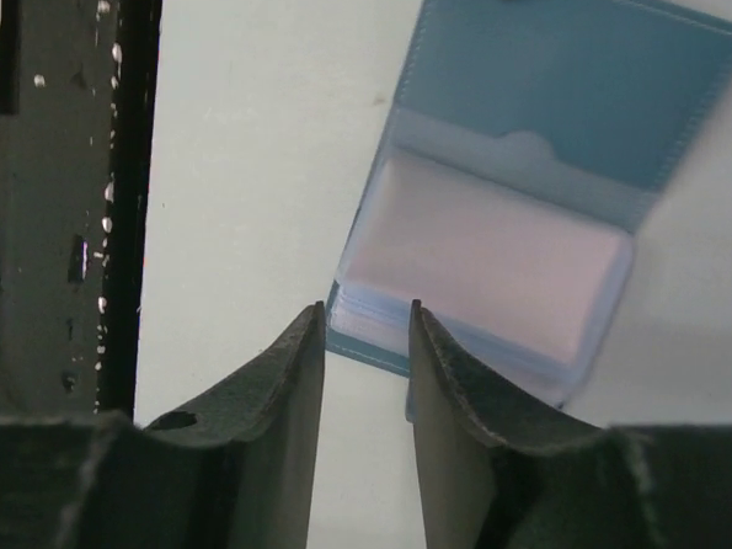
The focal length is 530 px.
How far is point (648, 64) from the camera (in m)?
0.195
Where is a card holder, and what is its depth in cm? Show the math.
Pixel: (564, 81)
Edge pixels: (382, 138), (642, 222)
Size in pixels = √((642 − 382)² + (222 − 138)²) = 273 px
True size ≈ 10.6 cm
Distance = focal length × true size / size in pixels = 530 × 10.6 / 273 = 20.6 cm
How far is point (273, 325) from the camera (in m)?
0.218
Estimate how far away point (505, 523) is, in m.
0.055
